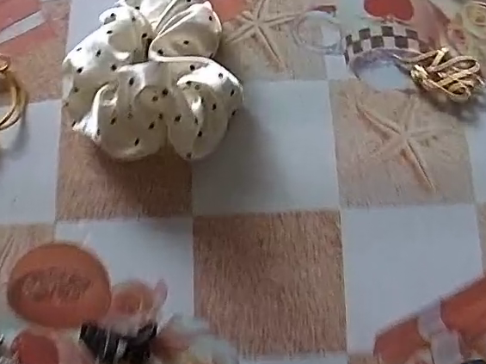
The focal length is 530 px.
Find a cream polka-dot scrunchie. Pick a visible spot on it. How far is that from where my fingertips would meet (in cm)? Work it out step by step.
Where the fingertips would meet: at (224, 361), depth ≈ 12.9 cm
Cream polka-dot scrunchie: at (145, 84), depth ≈ 19.8 cm
Ahead = object depth − fingertip depth = 19.8 − 12.9 = 6.9 cm
Right of the fingertips ≈ -3.0 cm
Down from the fingertips ≈ -8.7 cm
Straight-line distance = √(ahead² + right² + down²) = √(6.9² + (-3.0)² + (-8.7)²) = 11.5 cm
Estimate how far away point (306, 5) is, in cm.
25.4
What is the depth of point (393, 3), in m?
0.251
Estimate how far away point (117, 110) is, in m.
0.213
